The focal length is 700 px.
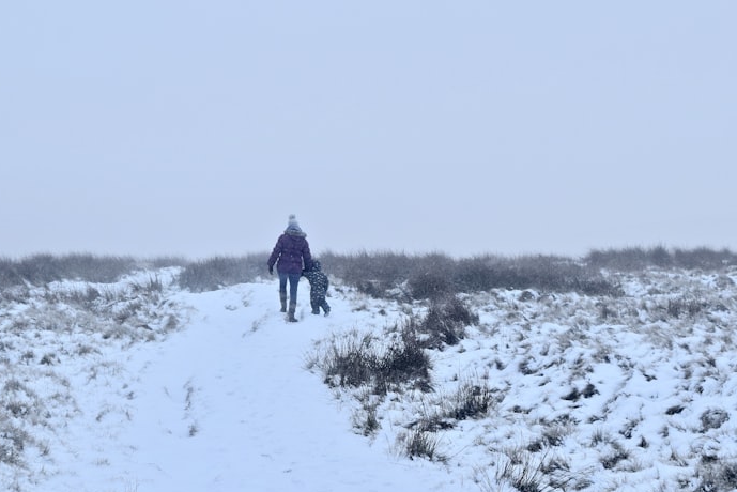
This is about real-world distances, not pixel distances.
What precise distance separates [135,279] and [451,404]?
17.9 metres

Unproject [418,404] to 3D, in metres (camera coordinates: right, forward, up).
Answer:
(0.71, 10.16, -2.29)

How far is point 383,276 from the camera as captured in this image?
70.3ft

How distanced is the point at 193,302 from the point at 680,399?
1431cm

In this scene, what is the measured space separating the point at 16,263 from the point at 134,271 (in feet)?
14.7

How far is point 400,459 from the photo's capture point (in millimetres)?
8363

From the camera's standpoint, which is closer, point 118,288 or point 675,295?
point 675,295

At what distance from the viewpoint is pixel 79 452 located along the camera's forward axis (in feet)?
29.5

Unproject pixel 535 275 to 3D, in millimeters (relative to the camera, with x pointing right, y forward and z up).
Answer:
(5045, 21689, -896)

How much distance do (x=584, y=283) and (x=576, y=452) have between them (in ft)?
42.8

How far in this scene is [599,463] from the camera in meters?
7.48

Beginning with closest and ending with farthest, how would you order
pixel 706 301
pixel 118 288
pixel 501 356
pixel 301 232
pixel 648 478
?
pixel 648 478
pixel 501 356
pixel 706 301
pixel 301 232
pixel 118 288

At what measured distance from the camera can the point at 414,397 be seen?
412 inches

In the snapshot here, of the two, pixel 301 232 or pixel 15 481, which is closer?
pixel 15 481

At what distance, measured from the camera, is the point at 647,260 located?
27.2 m

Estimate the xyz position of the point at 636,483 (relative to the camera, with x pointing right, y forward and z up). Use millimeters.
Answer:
(2508, 6794, -2236)

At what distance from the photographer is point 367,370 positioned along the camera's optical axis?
38.1ft

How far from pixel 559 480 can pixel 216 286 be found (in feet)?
59.4

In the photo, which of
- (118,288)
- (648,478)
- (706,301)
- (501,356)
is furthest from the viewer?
(118,288)

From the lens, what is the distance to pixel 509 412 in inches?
374

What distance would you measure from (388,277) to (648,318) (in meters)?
9.36

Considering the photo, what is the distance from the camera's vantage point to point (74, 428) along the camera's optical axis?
9903 millimetres

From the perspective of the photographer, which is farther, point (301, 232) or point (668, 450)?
point (301, 232)
